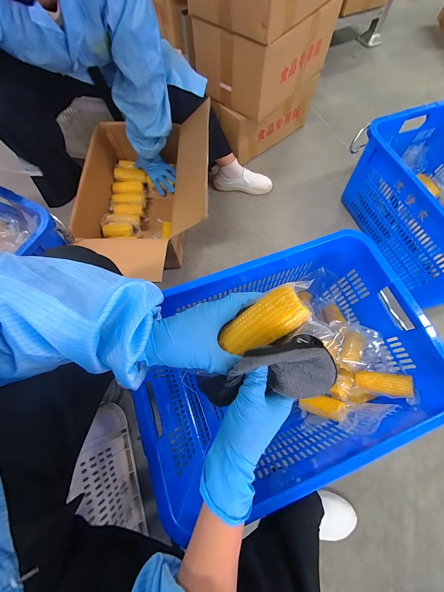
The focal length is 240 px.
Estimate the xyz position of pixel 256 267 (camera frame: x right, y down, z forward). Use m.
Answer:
(0.078, -0.066, 0.541)

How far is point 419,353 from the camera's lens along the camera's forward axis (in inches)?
20.44

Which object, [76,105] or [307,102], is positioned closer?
[76,105]

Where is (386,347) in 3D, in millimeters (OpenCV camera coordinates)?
(427, 131, 614)

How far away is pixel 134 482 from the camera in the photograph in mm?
671

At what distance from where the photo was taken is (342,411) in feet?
1.914

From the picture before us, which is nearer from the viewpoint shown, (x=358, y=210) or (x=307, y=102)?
(x=358, y=210)

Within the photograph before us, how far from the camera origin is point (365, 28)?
141.4 cm

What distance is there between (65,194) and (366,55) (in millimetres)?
1970

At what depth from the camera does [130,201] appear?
3.013 ft

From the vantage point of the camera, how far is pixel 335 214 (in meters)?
0.952

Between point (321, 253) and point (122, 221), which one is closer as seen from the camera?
point (321, 253)

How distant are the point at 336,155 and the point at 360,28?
107.5cm

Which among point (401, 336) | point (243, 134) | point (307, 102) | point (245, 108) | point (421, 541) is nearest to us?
point (401, 336)

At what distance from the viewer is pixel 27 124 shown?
2.187ft

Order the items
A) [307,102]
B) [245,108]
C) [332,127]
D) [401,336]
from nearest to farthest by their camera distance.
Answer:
[401,336], [245,108], [307,102], [332,127]

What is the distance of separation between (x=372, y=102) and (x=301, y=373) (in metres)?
1.641

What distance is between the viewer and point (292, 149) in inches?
43.69

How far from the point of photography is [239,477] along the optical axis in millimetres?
231

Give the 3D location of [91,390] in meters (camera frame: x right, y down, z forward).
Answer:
(-0.244, 0.176, 0.465)

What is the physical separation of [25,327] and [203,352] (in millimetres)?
181

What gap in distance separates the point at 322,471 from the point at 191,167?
0.771 meters

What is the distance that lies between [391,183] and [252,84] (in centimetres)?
54.6
